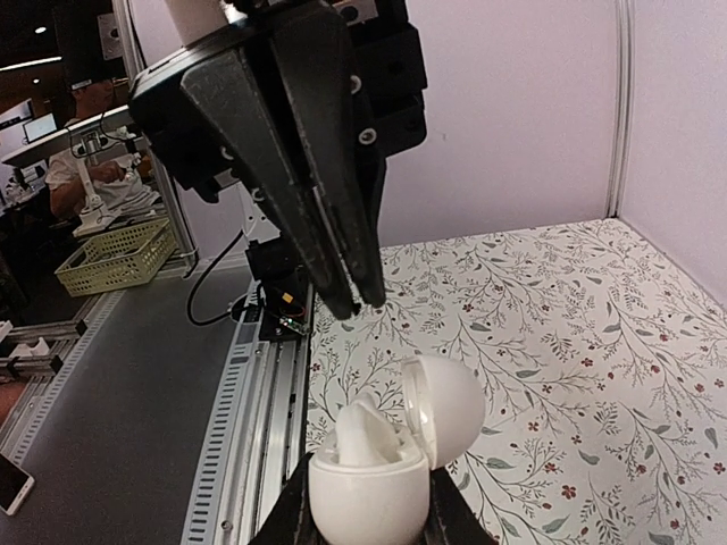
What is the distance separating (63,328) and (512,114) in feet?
3.471

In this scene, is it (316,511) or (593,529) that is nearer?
(316,511)

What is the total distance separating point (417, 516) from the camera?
61mm

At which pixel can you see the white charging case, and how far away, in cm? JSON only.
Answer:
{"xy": [369, 500], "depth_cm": 5.8}

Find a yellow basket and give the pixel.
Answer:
[115,256]

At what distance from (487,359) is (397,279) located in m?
0.245

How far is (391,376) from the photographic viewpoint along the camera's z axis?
49.9 centimetres

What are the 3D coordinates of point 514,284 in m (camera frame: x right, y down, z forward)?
(0.256, 0.024, 0.632)

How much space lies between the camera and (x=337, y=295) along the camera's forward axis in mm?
82

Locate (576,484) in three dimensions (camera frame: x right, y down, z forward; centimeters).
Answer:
(22.1, 22.3, 32.1)

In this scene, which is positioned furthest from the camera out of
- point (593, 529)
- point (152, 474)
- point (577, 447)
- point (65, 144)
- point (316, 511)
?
point (65, 144)

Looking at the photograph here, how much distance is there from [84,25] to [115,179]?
719 mm

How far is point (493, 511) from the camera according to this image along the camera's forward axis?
0.319 metres

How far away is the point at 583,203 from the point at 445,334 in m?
0.567

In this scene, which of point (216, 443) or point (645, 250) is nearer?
point (216, 443)

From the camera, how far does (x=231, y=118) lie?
0.087m

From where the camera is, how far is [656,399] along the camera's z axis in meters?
0.379

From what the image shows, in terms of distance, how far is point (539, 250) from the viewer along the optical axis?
0.714 metres

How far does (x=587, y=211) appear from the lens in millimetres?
850
